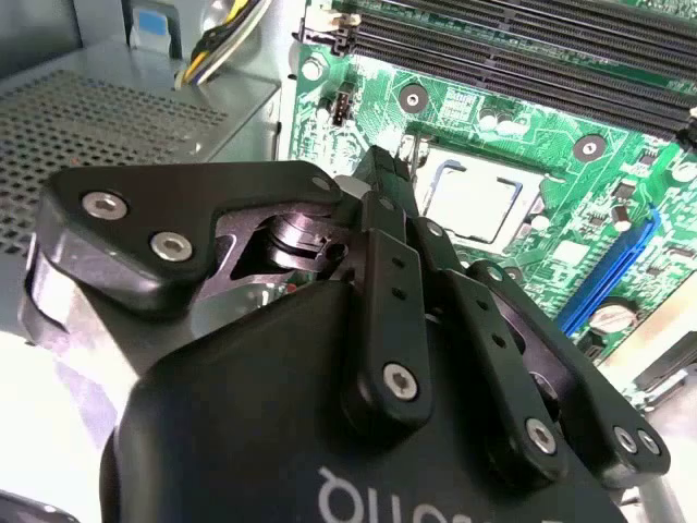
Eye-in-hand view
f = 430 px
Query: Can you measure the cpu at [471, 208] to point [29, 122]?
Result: about 17.2 centimeters
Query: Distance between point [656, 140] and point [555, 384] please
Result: about 12.1 centimeters
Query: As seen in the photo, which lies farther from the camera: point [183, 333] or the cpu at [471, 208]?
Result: the cpu at [471, 208]
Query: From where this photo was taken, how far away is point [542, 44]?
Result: about 15.5 centimeters
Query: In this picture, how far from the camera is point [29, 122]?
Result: about 13.9 centimeters
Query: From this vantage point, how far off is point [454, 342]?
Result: about 9.6 centimeters
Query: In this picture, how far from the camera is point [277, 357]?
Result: about 7.1 centimeters
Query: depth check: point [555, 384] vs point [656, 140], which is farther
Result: point [656, 140]
